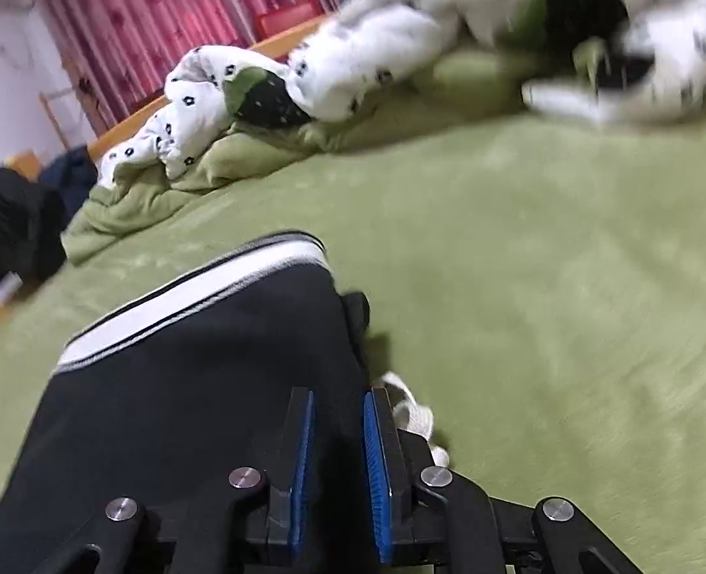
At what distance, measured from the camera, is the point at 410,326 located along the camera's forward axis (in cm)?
27.1

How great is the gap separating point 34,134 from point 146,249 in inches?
75.94

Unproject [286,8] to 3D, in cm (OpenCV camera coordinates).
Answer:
(-34.6, -153.7, 180.8)

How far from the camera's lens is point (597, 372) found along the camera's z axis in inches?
7.20

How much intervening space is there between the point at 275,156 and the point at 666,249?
656 mm

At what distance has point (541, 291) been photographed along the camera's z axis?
24.9 centimetres

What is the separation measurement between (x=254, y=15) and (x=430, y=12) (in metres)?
1.95

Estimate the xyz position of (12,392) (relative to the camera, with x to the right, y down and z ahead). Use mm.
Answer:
(-538, 164, 450)

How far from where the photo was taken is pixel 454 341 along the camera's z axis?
24.5cm

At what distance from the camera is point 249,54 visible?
27.35 inches

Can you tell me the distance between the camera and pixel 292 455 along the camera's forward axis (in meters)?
0.08

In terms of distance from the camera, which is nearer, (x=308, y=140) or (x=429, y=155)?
(x=429, y=155)

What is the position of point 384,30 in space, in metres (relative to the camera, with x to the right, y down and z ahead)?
(0.050, -0.378, 0.506)

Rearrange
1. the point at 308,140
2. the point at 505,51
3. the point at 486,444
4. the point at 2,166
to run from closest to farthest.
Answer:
the point at 486,444 < the point at 505,51 < the point at 308,140 < the point at 2,166

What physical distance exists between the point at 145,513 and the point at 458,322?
226 mm

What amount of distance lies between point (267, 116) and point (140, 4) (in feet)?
6.94

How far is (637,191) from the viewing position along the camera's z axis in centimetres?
29.1

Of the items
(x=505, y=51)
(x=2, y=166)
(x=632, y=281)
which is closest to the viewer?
(x=632, y=281)

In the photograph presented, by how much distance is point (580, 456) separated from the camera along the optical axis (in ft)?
0.50

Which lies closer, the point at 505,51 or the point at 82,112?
the point at 505,51

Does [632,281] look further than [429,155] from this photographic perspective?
No

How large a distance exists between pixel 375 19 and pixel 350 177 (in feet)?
0.86

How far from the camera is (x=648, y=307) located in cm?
19.8
